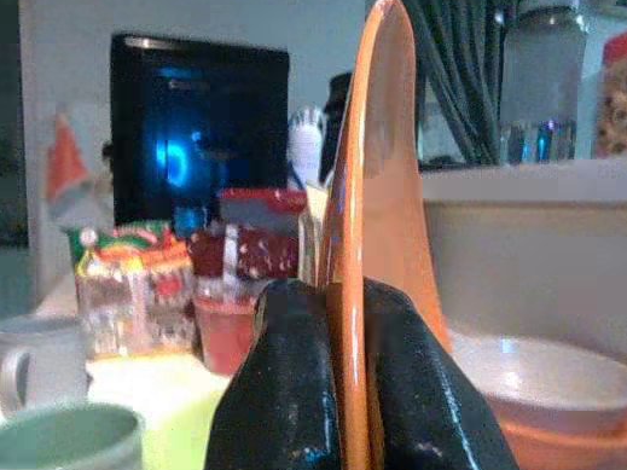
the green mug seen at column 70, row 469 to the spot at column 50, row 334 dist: 0.259m
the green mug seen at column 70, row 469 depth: 0.220m
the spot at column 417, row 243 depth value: 0.225m
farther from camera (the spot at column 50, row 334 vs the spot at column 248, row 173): the spot at column 248, row 173
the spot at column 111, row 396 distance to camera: 0.495m
